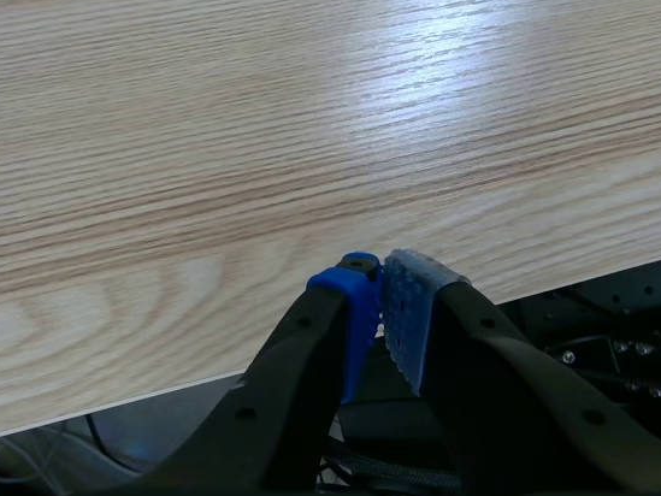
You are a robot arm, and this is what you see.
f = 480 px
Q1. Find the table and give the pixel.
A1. <318, 99>

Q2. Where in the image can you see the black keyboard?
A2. I don't see the black keyboard anywhere in the frame.

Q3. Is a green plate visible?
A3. Nope.

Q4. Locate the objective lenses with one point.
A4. No objective lenses in view, so I can't say.

